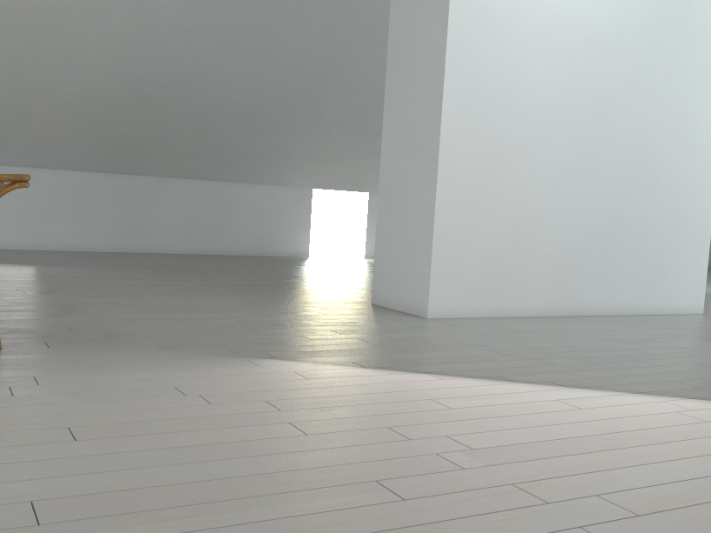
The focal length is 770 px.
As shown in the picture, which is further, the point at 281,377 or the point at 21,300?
the point at 21,300

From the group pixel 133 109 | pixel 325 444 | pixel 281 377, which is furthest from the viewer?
pixel 133 109

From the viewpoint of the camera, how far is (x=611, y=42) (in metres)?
5.46

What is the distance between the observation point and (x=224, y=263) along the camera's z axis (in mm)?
8333

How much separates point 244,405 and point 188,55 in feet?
18.9

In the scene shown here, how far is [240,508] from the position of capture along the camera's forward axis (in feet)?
5.47

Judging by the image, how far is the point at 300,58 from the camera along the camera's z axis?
26.1 feet

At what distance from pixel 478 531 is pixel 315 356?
1.86 m

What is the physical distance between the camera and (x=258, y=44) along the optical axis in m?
7.65

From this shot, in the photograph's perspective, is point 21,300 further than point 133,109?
No

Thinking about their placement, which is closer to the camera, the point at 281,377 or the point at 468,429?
the point at 468,429

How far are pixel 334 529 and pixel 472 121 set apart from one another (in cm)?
374

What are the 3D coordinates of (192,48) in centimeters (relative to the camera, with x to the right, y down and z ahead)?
(-158, -212, 747)

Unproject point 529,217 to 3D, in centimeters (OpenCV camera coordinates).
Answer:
(117, -33, 525)

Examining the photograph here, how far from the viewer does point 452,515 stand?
1.71 metres

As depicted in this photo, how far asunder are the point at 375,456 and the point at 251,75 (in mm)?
6502

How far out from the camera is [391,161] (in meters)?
5.32

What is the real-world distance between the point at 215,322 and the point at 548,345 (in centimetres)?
181

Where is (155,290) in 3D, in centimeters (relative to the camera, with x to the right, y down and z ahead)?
(-143, 17, 546)

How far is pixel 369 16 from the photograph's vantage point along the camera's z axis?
7683 mm

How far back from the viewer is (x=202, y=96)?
807cm

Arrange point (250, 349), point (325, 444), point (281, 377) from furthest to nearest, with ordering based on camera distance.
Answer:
1. point (250, 349)
2. point (281, 377)
3. point (325, 444)

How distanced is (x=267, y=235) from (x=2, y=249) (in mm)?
3130
